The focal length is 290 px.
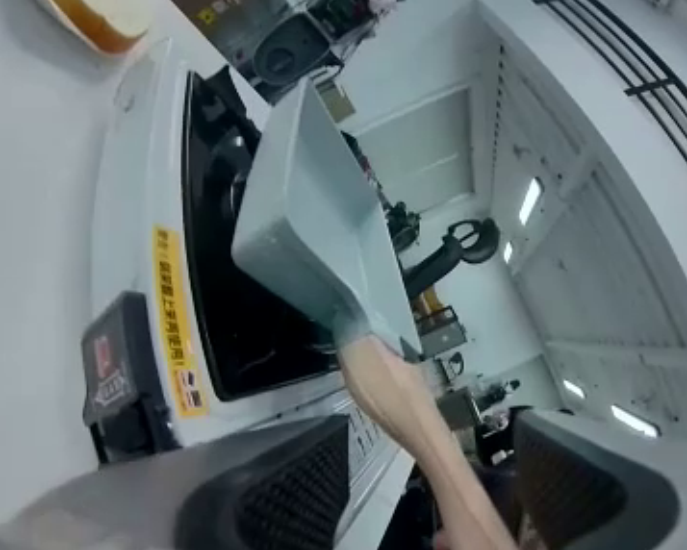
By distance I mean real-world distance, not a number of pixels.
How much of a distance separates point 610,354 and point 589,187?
7.597 ft

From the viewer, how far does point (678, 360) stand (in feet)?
4.435

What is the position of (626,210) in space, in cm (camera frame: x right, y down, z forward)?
(228.8, -53.5, 161.9)

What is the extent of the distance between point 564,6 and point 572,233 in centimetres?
268.6

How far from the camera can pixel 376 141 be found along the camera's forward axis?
398.4 centimetres

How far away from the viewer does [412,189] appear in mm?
5081

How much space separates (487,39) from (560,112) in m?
1.348

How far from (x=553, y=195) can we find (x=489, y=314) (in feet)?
8.600

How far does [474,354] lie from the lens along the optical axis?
481.4 centimetres

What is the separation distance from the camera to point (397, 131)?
152.38 inches

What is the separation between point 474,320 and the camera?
491.3cm

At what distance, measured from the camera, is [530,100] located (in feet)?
8.079

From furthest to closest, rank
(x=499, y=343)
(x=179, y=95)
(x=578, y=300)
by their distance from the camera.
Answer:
1. (x=499, y=343)
2. (x=578, y=300)
3. (x=179, y=95)

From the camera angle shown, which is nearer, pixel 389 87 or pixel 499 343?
pixel 389 87

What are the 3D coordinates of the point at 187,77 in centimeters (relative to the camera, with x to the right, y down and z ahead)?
(-13.0, -14.8, 19.9)

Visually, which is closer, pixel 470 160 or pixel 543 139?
pixel 543 139

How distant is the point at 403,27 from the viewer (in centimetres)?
236.7

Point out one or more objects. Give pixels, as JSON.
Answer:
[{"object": "pan", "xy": [318, 233]}, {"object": "handle", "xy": [432, 431]}]
